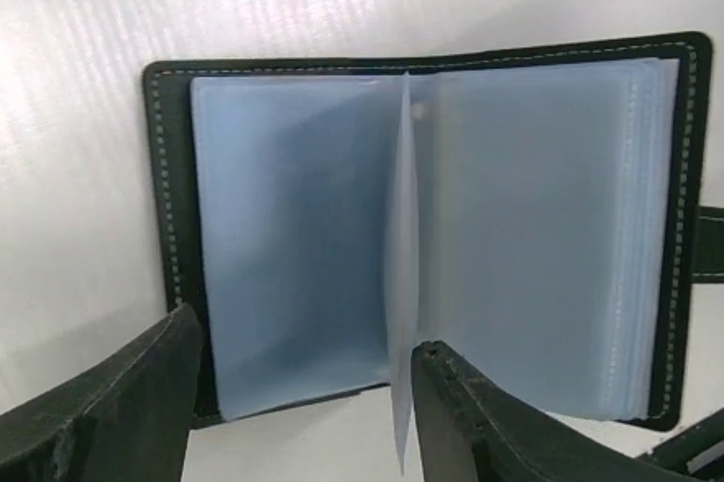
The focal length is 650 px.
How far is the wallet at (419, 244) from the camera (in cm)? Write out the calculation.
Real size ≈ 13.8 cm
Opposite edges: (162, 259), (692, 230)
Size in the image = √((692 - 162)² + (259 - 230)²) = 531 px
Depth = focal length · real size / size in the image = 650 · 13.8 / 531 = 16.9 cm
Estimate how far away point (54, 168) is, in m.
0.168
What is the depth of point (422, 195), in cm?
18.7
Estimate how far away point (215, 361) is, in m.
0.182
